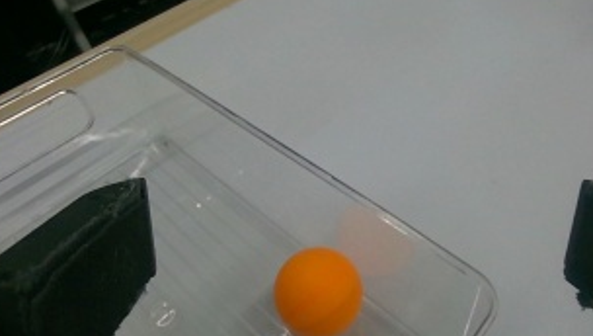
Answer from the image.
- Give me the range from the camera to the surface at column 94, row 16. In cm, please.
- Roughly 182.0 cm.
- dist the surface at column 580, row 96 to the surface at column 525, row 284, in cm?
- Roughly 16.6 cm.
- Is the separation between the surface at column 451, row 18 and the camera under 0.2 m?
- Nope.
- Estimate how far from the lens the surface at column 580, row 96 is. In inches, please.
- Roughly 11.6 in.
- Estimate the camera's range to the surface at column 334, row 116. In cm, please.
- Roughly 31.5 cm.
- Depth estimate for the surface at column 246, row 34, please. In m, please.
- Roughly 0.415 m.
